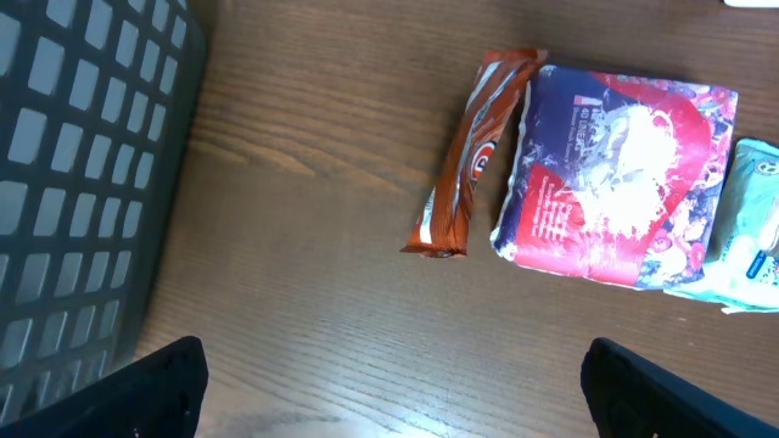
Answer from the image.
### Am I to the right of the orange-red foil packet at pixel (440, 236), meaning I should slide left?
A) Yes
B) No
B)

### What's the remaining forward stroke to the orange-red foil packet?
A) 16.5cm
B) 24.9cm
A)

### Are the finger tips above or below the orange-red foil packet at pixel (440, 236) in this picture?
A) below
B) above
A)

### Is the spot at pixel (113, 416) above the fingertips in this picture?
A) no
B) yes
A)

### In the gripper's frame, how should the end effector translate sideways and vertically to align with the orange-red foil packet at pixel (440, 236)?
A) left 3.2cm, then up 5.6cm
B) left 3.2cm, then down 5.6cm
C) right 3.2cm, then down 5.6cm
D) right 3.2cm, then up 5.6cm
C)

